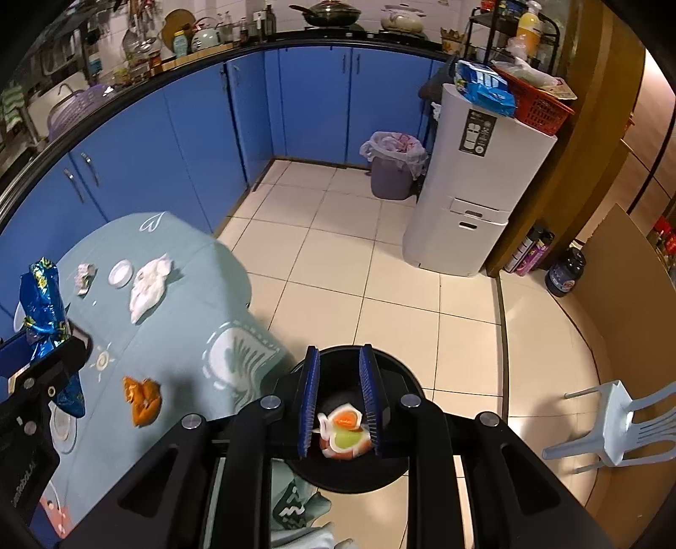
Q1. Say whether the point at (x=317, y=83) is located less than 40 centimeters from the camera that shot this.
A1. Nope

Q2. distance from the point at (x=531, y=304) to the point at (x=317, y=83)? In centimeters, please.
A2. 147.9

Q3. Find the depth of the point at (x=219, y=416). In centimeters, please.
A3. 19.2

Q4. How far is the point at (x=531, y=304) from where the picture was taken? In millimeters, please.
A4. 928

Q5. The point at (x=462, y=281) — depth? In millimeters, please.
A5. 1027

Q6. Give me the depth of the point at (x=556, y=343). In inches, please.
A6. 32.3

